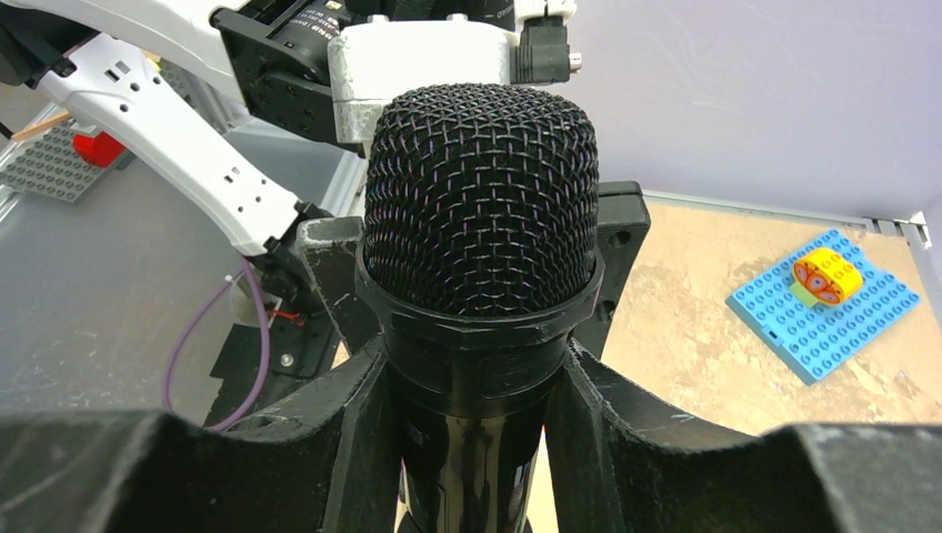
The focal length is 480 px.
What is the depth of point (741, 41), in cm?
53.0
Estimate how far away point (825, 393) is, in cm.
53.0
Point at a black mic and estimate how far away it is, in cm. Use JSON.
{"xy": [479, 261], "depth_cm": 7.8}
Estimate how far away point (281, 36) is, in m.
0.228
